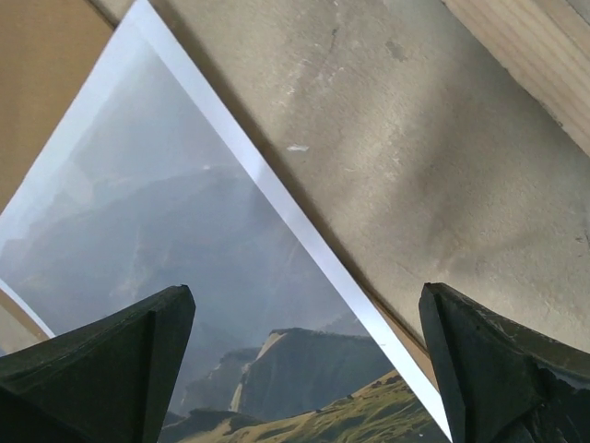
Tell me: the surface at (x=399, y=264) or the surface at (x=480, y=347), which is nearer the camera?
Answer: surface at (x=480, y=347)
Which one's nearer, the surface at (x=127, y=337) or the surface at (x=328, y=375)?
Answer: surface at (x=127, y=337)
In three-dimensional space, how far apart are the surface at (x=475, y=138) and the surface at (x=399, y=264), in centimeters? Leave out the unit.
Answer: 6.0
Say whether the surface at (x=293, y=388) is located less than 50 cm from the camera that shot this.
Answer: yes
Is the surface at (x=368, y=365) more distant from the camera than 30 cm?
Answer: no
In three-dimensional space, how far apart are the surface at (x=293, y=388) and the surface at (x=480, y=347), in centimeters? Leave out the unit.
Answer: 16.2
